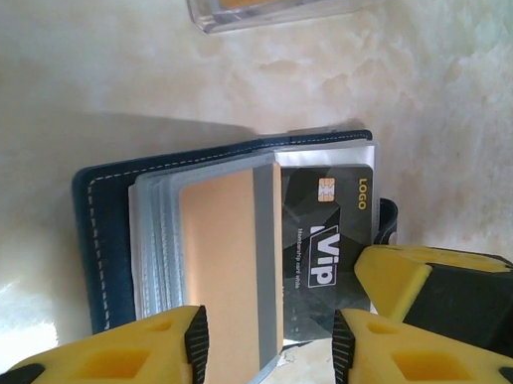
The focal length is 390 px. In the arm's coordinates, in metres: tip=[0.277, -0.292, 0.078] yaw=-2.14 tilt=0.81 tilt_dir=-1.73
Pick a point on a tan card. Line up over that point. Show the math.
Tan card: pixel (225, 270)
Going straight down, the gripper lands at: (183, 278)
Gap right in the picture: about 0.018 m
Gap up in the picture: about -0.003 m
Picture right, in the arm's axes = (cos(yaw), sin(yaw)) = (cos(-2.14), sin(-2.14)) = (-0.539, -0.842)
Picture up, in the arm's axes = (-sin(yaw), cos(yaw)) = (0.842, -0.539)
Move = gap right * picture right + gap up * picture up = 0.018 * (-0.539, -0.842) + (-0.003) * (0.842, -0.539) = (-0.012, -0.014) m
Goal = tip + move = (0.277, -0.292) + (-0.012, -0.014) = (0.265, -0.306) m
Length of the move = sqrt((-0.012)^2 + (-0.014)^2) = 0.018 m
Already lined up (within 0.02 m)? 0.018 < 0.02, so yes
